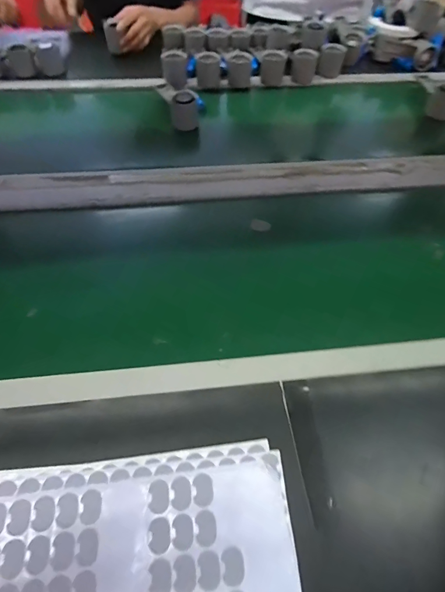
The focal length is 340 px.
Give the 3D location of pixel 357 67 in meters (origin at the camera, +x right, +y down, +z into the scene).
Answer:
(0.395, -0.668, 1.001)

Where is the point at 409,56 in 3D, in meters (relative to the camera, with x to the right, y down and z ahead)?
(0.508, -0.653, 0.934)

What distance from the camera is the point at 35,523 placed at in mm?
328

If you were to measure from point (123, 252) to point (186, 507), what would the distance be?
0.49 metres

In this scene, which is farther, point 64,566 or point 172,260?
point 172,260

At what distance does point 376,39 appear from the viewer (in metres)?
0.96

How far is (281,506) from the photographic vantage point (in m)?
0.34

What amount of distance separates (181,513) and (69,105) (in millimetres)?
1083

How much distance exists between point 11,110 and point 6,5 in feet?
0.78

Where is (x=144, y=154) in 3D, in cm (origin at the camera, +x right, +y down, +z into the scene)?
(-28.7, -52.1, 126.5)

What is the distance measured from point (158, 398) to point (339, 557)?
0.24m

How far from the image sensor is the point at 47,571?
311mm

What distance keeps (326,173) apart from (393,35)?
2.070 ft

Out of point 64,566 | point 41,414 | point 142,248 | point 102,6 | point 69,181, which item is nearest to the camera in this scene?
point 64,566

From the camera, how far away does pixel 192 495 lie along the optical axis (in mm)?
345

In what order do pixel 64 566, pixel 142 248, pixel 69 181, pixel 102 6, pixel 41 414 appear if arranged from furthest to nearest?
1. pixel 102 6
2. pixel 142 248
3. pixel 69 181
4. pixel 41 414
5. pixel 64 566

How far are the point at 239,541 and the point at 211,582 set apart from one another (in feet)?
0.13

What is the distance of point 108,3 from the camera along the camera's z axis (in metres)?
1.07

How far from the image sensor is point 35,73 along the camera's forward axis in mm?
853

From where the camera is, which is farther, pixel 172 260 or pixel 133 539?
pixel 172 260

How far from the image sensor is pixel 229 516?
0.34m

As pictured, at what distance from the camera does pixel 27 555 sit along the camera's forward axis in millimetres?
316

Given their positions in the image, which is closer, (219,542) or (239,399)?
(219,542)
